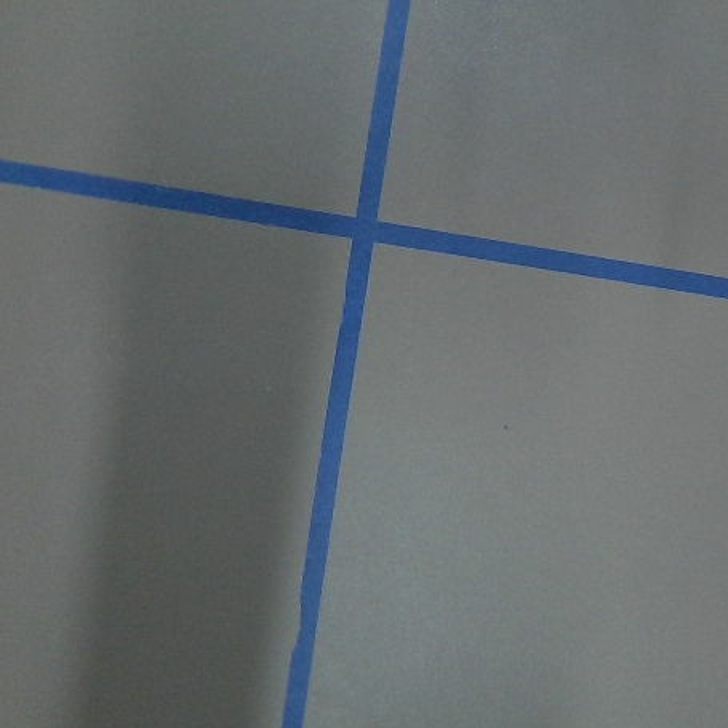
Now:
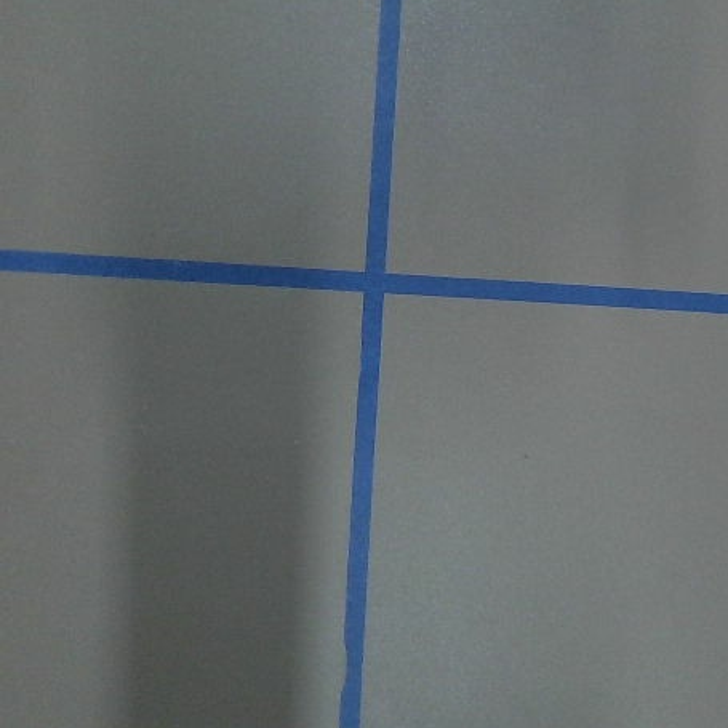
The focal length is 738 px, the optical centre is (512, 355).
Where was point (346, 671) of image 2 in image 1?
[299, 629]
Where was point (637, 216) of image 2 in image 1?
[648, 188]
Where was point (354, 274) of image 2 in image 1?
[344, 218]
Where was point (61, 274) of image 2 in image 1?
[35, 188]
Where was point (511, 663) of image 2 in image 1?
[470, 638]
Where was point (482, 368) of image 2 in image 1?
[469, 331]
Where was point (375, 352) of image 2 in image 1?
[358, 303]
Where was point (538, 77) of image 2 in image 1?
[558, 29]
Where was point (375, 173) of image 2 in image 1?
[376, 114]
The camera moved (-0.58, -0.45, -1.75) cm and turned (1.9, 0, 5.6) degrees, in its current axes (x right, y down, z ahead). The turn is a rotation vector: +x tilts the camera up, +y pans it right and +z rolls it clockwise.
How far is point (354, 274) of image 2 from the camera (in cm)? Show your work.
In image 1: (344, 218)
Lens distortion: small
Without the rotation = (344, 218) rotated by (-1.9, 0, -5.6) degrees = (334, 260)
Shift in x = 334 - 354 = -20 px
Pixels from centre = 334 - 512 = -178 px
Depth = (focal length * move right - pixels from centre * move ahead) / shift = (738 * (-0.58) - (-178) * (-1.75)) / (-20) = (-428.04 - 311.5) / (-20) = -739.54 / (-20) = 37.0 cm
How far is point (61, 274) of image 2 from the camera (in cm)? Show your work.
In image 1: (35, 188)
Lens distortion: small
Without the rotation = (35, 188) rotated by (-1.9, 0, -5.6) degrees = (25, 260)
Shift in x = 25 - 61 = -36 px
Pixels from centre = 25 - 512 = -487 px
Depth = (focal length * move right - pixels from centre * move ahead) / shift = (738 * (-0.58) - (-487) * (-1.75)) / (-36) = (-428.04 - 852.25) / (-36) = -1280.29 / (-36) = 35.6 cm
